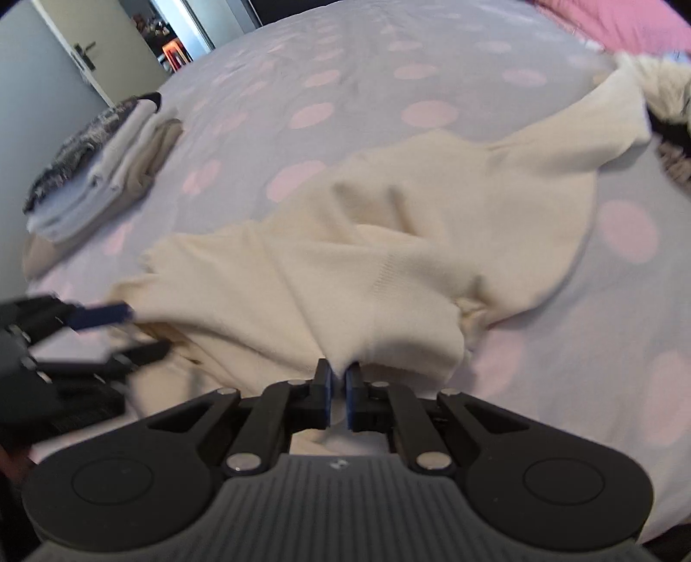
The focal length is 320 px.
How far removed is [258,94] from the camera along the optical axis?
0.551 m

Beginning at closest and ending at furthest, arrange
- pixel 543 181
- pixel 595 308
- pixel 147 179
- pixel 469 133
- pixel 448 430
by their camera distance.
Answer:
pixel 448 430 → pixel 595 308 → pixel 543 181 → pixel 469 133 → pixel 147 179

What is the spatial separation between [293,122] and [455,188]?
314 millimetres

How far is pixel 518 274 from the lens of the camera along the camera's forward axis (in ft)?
0.634

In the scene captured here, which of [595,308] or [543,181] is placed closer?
[595,308]

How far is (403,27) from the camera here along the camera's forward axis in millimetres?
577

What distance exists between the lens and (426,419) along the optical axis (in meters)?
0.075

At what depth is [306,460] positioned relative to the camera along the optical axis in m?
0.057

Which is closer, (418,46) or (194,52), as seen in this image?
(418,46)

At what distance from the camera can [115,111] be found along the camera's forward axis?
0.449 meters

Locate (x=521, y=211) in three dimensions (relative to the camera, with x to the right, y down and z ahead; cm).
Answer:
(14.1, -6.2, 22.0)

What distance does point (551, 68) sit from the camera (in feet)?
1.172

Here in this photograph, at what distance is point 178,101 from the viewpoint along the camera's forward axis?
776 millimetres

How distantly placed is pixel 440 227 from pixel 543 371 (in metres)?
0.126

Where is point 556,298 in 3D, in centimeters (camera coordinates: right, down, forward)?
(16.3, 0.6, 20.6)

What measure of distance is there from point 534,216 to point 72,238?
0.747 m

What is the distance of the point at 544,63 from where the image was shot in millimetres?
369

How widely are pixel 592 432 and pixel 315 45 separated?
2.968 ft

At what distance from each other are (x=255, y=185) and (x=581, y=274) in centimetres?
36.8

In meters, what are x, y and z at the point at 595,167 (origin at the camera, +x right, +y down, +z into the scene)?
(0.264, -0.128, 0.239)

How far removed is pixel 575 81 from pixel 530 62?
0.092 m

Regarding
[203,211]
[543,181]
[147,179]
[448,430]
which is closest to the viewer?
[448,430]
